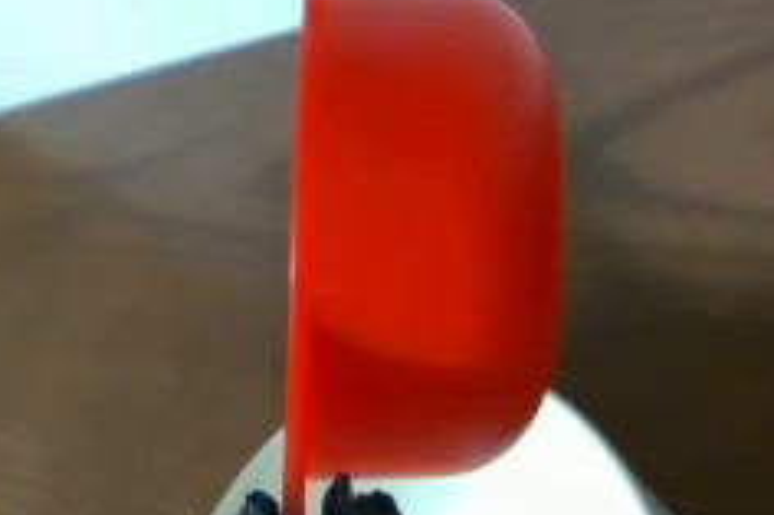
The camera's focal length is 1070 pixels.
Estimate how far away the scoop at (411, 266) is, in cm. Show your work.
True span ~ 2.6 cm
Edges: (294, 263), (562, 271)
Apparent span = sqrt((562 - 294)**2 + (271 - 263)**2) = 268 px
Depth = focal length * true span / apparent span = 1070 * 2.6 / 268 = 10.4 cm
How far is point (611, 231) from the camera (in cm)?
39.2
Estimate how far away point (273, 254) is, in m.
0.549
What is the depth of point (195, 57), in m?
0.718
